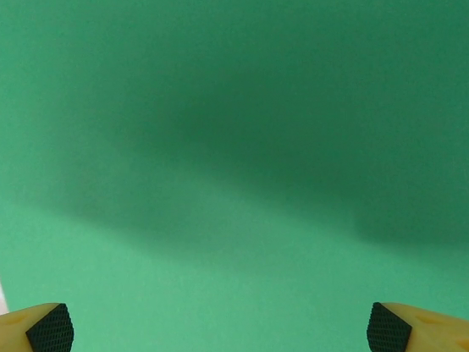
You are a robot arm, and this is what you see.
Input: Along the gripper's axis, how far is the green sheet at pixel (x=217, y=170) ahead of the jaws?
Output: 35 mm.
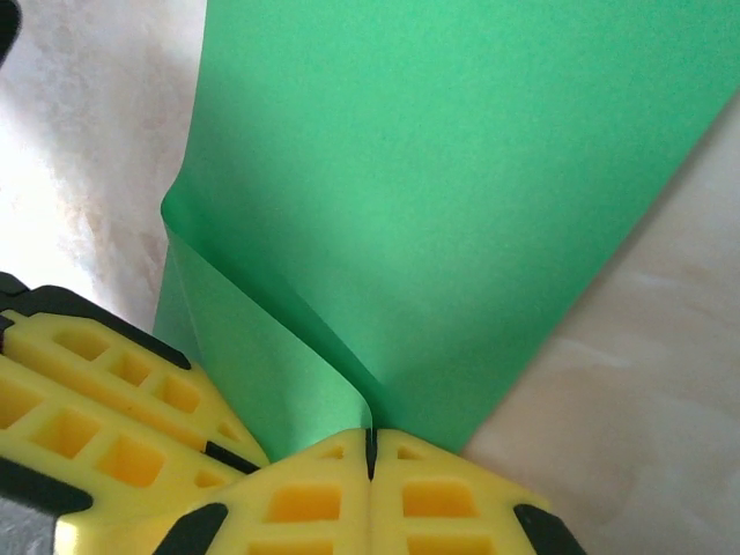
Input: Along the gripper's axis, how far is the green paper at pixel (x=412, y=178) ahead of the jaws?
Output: 9 mm.
